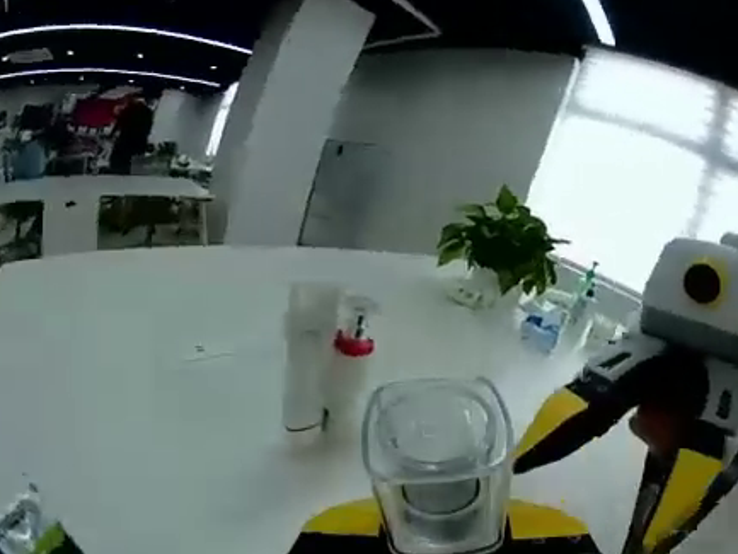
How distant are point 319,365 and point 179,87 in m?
6.408

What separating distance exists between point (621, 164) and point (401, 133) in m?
1.936

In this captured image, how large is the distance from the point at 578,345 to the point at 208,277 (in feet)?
3.512

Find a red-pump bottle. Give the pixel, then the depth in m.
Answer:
(351,372), 0.355 m

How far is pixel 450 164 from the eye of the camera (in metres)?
2.827

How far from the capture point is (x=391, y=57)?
3.341m

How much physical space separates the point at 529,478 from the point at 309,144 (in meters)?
2.892

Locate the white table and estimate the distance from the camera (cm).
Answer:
(135, 415), 33.5 cm

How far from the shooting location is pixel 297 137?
2.724m

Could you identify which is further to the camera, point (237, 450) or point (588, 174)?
point (588, 174)

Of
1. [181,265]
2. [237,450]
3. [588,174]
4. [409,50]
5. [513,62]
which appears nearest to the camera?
[237,450]

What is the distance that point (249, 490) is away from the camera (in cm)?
28.7

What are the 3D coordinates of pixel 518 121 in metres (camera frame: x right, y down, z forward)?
(1.071, -1.235, 2.421)

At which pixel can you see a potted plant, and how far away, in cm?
(501, 244), 99.3 cm

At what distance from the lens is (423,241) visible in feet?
9.827

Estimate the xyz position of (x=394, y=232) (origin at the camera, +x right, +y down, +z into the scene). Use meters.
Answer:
(0.220, -0.396, 3.211)

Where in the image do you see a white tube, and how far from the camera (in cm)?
(305, 377), 33.0 cm

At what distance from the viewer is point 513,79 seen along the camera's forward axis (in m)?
2.443

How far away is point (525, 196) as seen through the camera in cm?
238.8

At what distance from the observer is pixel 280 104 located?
2512mm

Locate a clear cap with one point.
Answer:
[437, 474]

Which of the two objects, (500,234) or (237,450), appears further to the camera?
(500,234)
